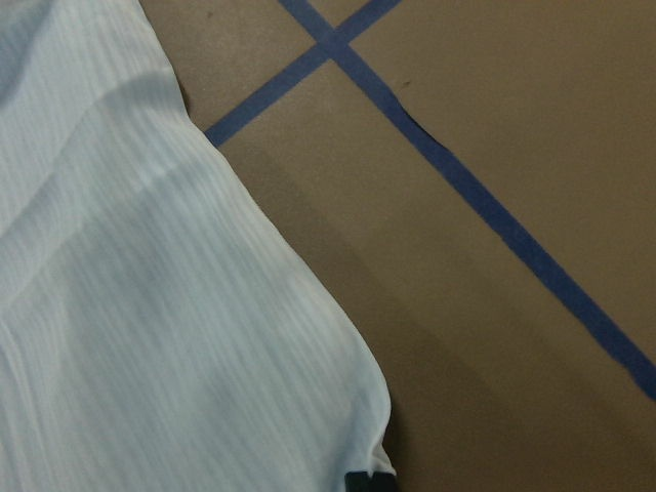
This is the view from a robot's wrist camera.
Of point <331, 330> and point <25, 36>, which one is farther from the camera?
point <25, 36>
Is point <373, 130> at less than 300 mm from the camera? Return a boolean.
True
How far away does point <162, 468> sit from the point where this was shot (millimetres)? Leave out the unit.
183
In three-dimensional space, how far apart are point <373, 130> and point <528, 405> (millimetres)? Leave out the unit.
127
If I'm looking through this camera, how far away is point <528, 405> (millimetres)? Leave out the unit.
179
